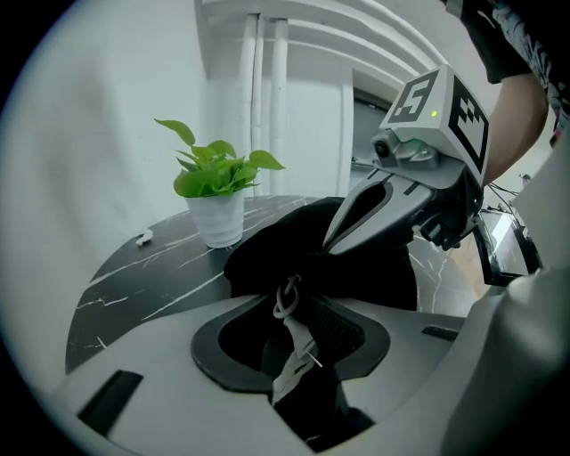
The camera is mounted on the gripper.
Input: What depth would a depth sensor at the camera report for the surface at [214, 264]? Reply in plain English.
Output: Roughly 19.2 centimeters from the viewpoint.
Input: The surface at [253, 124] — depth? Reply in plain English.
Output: Close to 63.8 centimeters.
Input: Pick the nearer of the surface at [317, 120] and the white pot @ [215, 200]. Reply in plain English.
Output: Pretty sure it's the white pot @ [215, 200].
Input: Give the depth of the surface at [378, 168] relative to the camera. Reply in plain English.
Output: It's about 12.7 centimeters away.
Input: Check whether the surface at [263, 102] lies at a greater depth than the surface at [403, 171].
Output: Yes.
